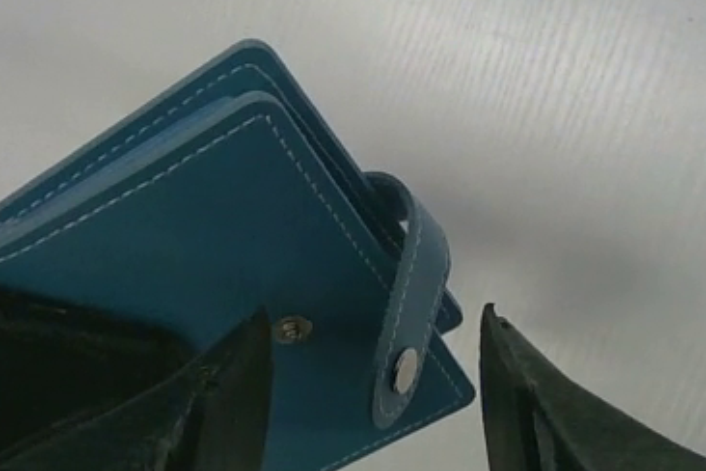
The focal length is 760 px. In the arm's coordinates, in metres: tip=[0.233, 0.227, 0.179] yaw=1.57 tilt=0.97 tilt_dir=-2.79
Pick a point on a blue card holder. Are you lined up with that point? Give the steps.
Blue card holder: pixel (220, 205)
Going straight down, the gripper lands at: (400, 328)
Offset right in the picture ≈ -0.017 m
Offset up in the picture ≈ 0.025 m
Picture right, in the arm's axes = (cos(yaw), sin(yaw)) = (cos(1.57), sin(1.57)) = (0.001, 1.000)
Picture up, in the arm's axes = (-sin(yaw), cos(yaw)) = (-1.000, 0.001)
Move = offset right * picture right + offset up * picture up = -0.017 * (0.001, 1.000) + 0.025 * (-1.000, 0.001) = (-0.025, -0.017) m
Goal = tip + move = (0.233, 0.227) + (-0.025, -0.017) = (0.208, 0.210) m
Length of the move = sqrt((-0.025)^2 + (-0.017)^2) = 0.030 m
Lined up (within 0.02 m)? 0.030 >= 0.02, so no
